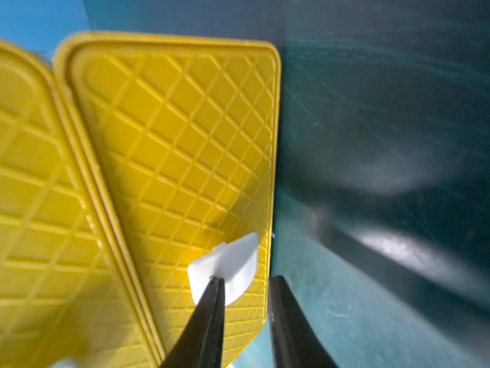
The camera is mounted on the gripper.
The white drawer handle at column 229, row 261 sits 4 in from the camera.
